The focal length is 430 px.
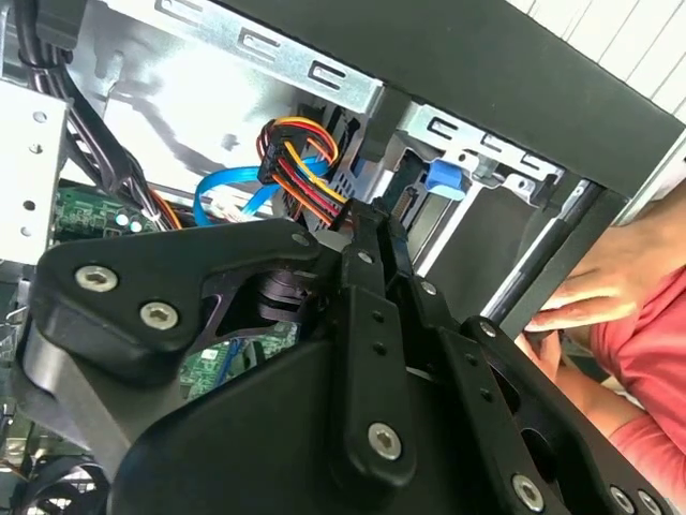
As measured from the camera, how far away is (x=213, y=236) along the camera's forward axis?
0.094 meters

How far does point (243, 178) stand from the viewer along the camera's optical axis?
19.9 cm

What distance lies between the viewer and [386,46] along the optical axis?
129mm

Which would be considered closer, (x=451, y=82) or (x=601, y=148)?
(x=451, y=82)

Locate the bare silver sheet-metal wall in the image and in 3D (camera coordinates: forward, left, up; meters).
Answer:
[182, 96], at (0.278, 0.104, 0.105)

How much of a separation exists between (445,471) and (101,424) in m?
0.055

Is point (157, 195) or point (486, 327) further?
point (157, 195)

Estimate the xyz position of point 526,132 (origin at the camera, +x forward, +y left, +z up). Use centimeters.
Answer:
(15.7, -6.9, 4.6)

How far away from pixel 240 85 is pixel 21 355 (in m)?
0.250

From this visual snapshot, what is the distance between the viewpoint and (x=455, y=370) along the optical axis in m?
0.087

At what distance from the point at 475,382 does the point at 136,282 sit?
0.219 ft

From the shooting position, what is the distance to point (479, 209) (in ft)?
0.860

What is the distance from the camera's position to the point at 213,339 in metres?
0.099

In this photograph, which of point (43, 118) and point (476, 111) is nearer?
point (43, 118)

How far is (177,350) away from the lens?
66 mm

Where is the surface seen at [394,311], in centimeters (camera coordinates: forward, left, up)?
(9.6, -1.2, -1.3)

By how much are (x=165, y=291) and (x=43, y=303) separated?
0.058ft

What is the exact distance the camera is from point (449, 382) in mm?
87
